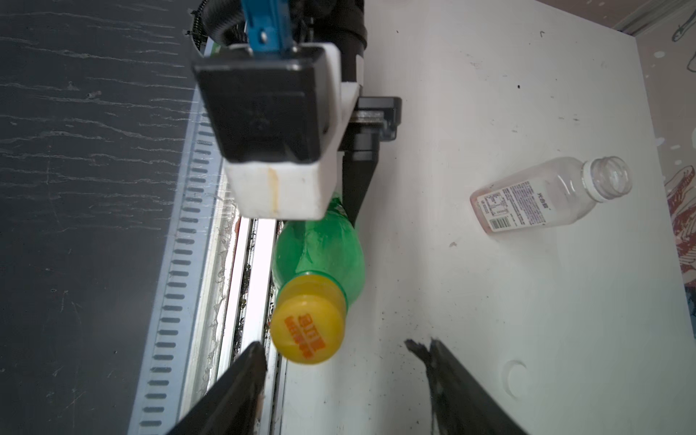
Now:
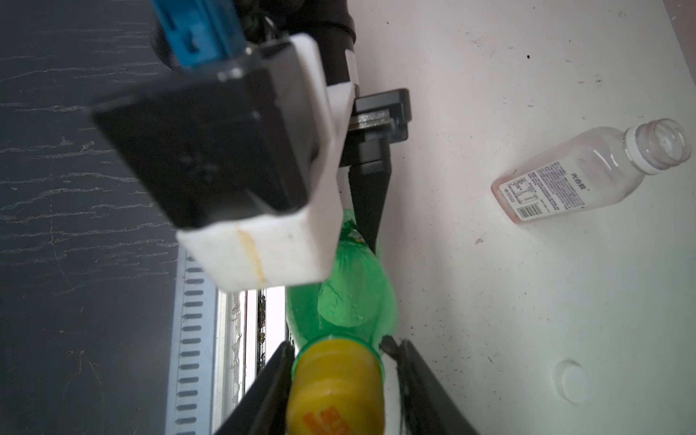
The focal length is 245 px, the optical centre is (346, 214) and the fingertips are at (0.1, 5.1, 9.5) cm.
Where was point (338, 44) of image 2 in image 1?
[351, 49]
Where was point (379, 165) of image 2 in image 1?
[369, 154]
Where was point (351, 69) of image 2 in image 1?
[358, 72]
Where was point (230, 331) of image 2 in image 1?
[214, 291]
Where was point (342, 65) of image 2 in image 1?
[351, 67]
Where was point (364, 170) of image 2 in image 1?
[355, 157]
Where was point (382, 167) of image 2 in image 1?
[371, 157]
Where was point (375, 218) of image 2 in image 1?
[358, 197]
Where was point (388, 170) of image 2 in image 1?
[375, 160]
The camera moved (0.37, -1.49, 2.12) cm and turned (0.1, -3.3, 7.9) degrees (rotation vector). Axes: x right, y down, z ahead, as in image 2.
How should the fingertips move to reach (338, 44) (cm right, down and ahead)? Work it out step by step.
Same point in image 1: (351, 49)
Lens distortion: small
Without the rotation = (351, 49) rotated by (-0.1, 3.3, -7.9) degrees = (342, 50)
Parallax in y = 50 - 44 = 6 px, too small to triangulate
Depth ≈ 11.9 cm
Right of the camera ≈ -0.4 cm
Down from the camera ≈ -7.8 cm
From the fingertips = (right, down, depth) - fingertips = (-0.4, -7.8, 11.9) - (0.1, 5.1, 9.5) = (-0.5, -12.9, 2.4) cm
Would the fingertips close on that exact spot? no
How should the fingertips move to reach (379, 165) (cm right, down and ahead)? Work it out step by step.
Same point in image 1: (369, 154)
Lens distortion: small, but non-square pixels can throw off triangulation
Depth ≈ 11.5 cm
Right of the camera = (x - centre x) * depth / focal length = (379 - 346) * 11.5 / 245 = 1.5 cm
Down from the camera = (y - centre y) * depth / focal length = (165 - 214) * 11.5 / 245 = -2.3 cm
From the fingertips = (right, down, depth) - fingertips = (1.5, -2.3, 11.5) - (0.1, 5.1, 9.5) = (1.4, -7.4, 2.0) cm
Would the fingertips close on that exact spot? no
